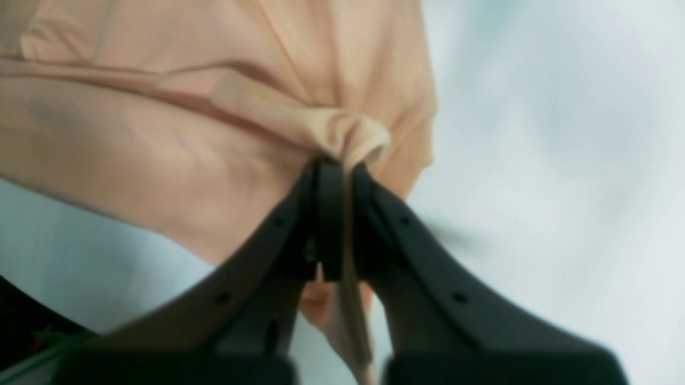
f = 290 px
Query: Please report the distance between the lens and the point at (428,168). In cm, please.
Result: 16.4
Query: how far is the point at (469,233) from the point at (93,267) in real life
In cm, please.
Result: 29.5
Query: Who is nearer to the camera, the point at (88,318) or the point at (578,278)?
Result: point at (578,278)
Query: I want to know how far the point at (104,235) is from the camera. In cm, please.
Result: 23.4
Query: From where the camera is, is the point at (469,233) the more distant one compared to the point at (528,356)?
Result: Yes
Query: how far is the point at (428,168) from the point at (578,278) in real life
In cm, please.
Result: 10.0
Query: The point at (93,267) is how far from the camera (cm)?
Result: 24.5
